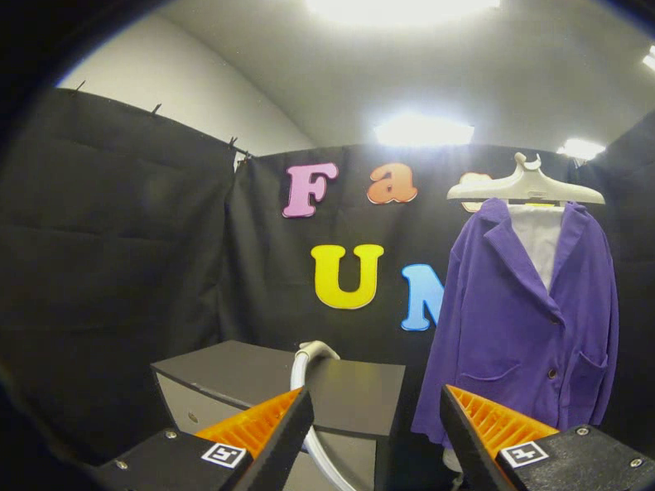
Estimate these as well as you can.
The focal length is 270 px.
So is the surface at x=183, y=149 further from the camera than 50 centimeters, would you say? Yes.
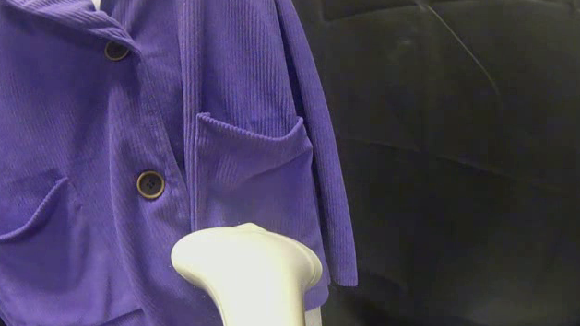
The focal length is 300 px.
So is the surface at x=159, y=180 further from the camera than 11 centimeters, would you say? Yes.
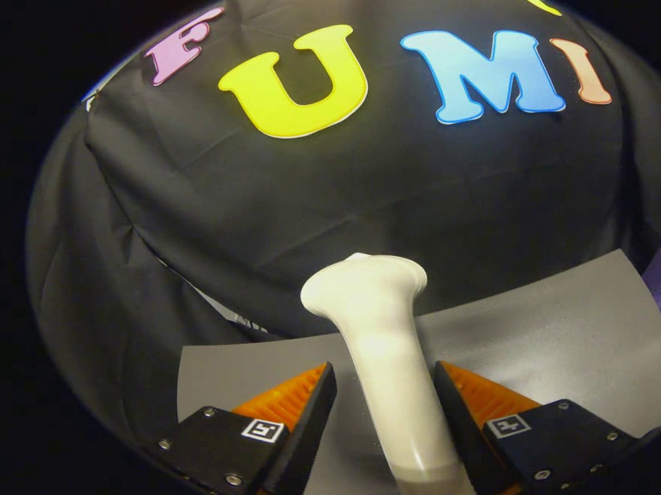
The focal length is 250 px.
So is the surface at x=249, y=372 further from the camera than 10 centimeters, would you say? Yes.
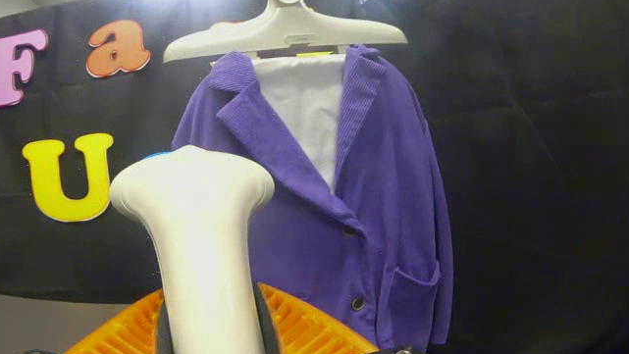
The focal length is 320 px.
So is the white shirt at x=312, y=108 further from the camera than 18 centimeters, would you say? Yes.
